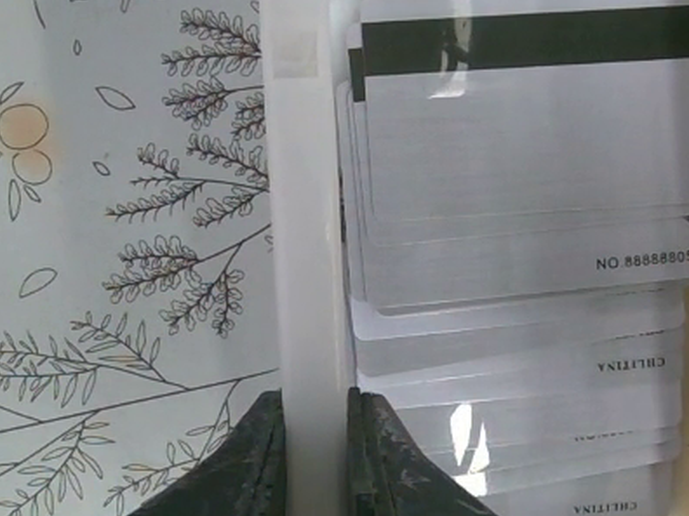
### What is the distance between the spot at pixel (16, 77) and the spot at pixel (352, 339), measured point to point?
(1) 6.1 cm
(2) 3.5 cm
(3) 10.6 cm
3

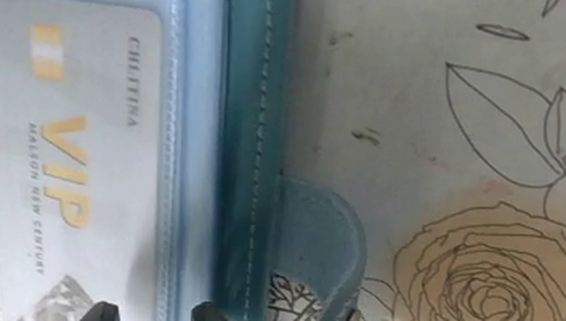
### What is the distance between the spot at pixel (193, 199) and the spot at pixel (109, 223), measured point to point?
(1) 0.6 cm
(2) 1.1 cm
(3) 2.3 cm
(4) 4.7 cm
3

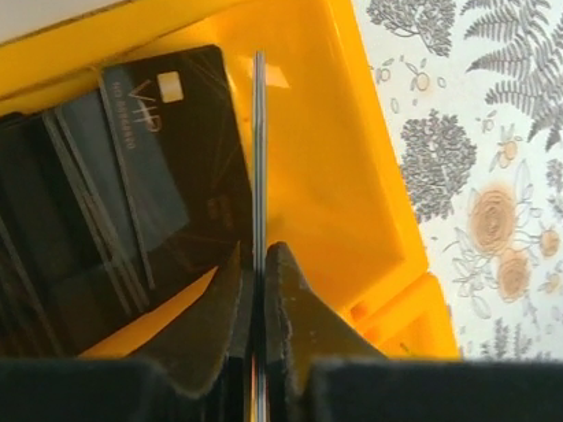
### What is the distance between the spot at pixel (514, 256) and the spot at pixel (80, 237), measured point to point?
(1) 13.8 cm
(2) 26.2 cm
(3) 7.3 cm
2

